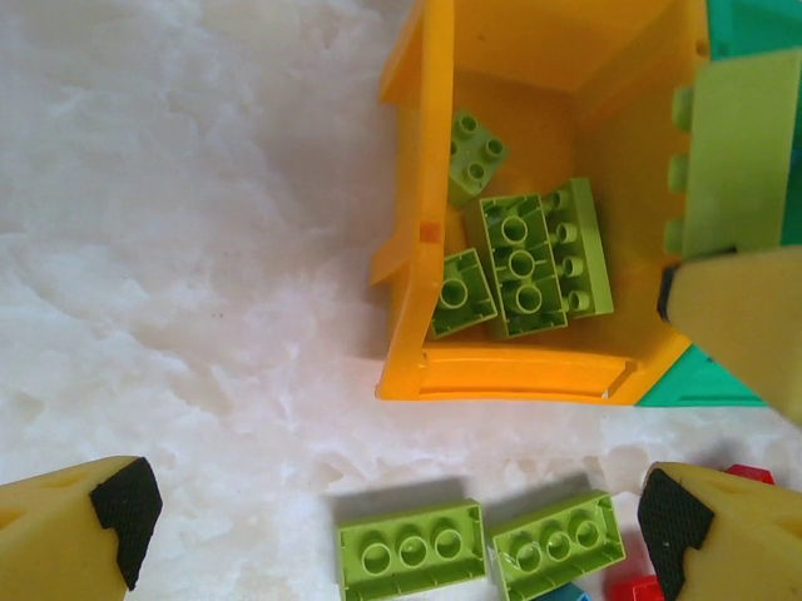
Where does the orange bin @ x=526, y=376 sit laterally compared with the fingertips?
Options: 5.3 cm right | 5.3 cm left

5.3 cm right

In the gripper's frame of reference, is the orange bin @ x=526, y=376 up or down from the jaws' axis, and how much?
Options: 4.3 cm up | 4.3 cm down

4.3 cm down

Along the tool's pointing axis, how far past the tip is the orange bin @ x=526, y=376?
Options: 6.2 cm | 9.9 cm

9.9 cm

